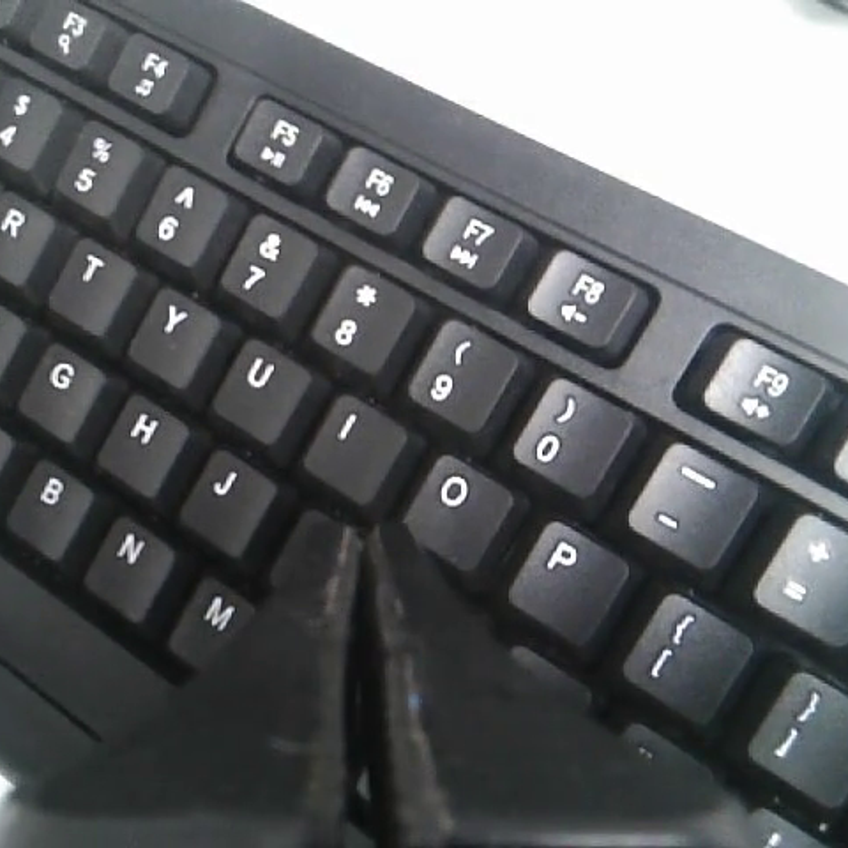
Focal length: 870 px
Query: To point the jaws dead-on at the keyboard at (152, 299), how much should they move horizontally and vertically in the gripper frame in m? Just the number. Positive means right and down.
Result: (-0.036, -0.034)
